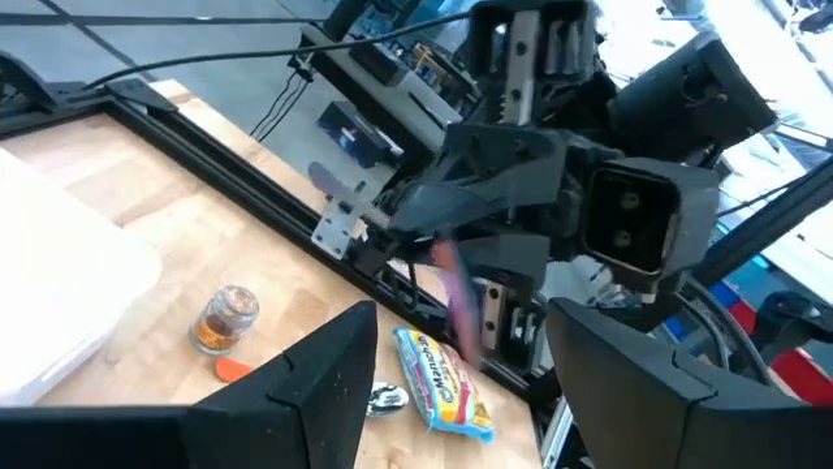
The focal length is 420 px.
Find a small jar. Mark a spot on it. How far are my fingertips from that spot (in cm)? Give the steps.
Where the fingertips would meet: at (458, 312), depth ≈ 11.0 cm
Small jar: at (227, 318), depth ≈ 35.4 cm
Ahead = object depth - fingertip depth = 35.4 - 11.0 = 24.4 cm
Right of the fingertips ≈ -17.2 cm
Down from the fingertips ≈ 4.8 cm
Distance = √(ahead² + right² + down²) = √(24.4² + (-17.2)² + 4.8²) = 30.2 cm
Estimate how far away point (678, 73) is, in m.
0.216
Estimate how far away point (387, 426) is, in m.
0.448
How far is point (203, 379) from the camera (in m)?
0.350
